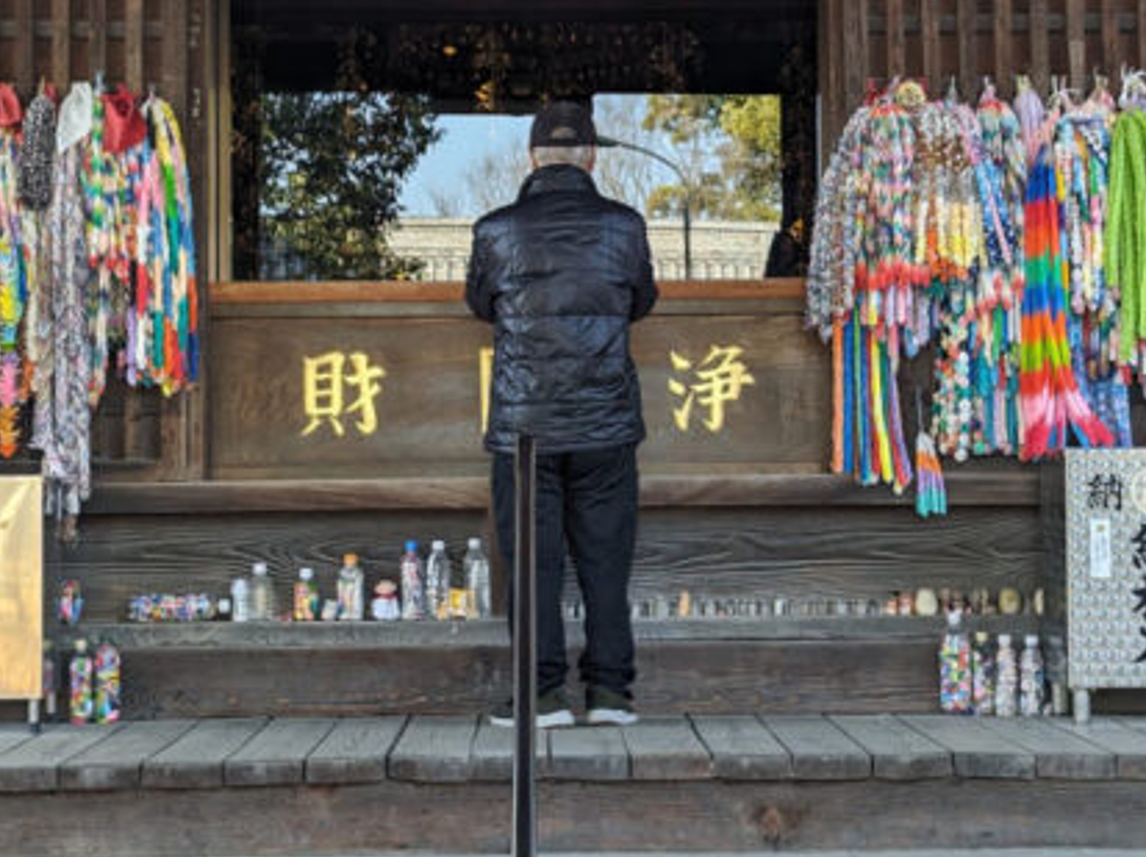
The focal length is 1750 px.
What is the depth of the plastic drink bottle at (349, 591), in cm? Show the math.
Endpoints: (351, 552), (351, 621)
True size: about 22.9 cm
Size in pixels = 621 - 552 = 69 px
Depth = focal length * true size / size in pixels = 1750 * 22.9 / 69 = 580.8 cm
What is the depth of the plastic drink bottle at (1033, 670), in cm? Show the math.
Endpoints: (1031, 634), (1031, 716)
True size: about 26.4 cm
Size in pixels = 716 - 634 = 82 px
Depth = focal length * true size / size in pixels = 1750 * 26.4 / 82 = 563.4 cm
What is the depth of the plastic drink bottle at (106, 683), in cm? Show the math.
Endpoints: (108, 643), (108, 723)
True size: about 25.5 cm
Size in pixels = 723 - 643 = 80 px
Depth = focal length * true size / size in pixels = 1750 * 25.5 / 80 = 557.8 cm
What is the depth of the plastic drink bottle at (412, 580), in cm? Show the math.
Endpoints: (411, 539), (413, 620)
True size: about 26.7 cm
Size in pixels = sqrt((413 - 411)^2 + (620 - 539)^2) = 81 px
Depth = focal length * true size / size in pixels = 1750 * 26.7 / 81 = 576.9 cm
